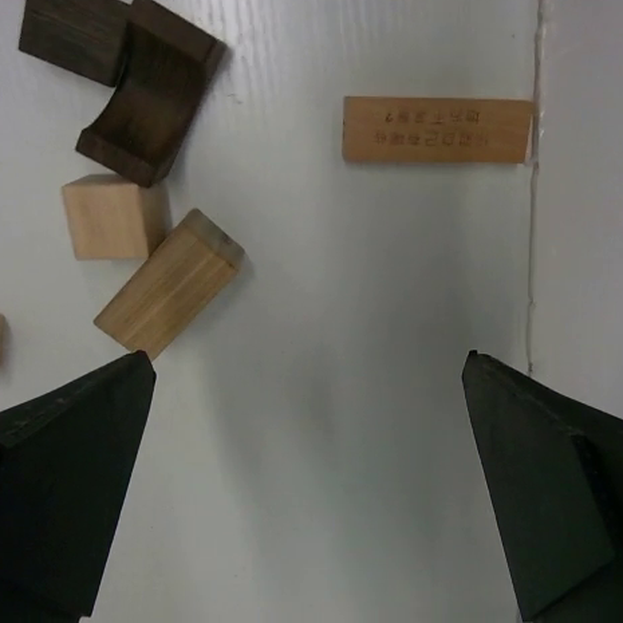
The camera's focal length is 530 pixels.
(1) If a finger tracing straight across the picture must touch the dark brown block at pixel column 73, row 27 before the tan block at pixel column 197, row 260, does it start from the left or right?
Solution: left
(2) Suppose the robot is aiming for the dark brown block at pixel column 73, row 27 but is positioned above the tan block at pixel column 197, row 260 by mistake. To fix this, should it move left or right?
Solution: left
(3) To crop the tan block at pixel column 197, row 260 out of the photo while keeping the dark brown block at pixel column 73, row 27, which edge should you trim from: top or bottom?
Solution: bottom
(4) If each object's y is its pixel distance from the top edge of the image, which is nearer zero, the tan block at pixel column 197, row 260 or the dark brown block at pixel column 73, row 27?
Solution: the dark brown block
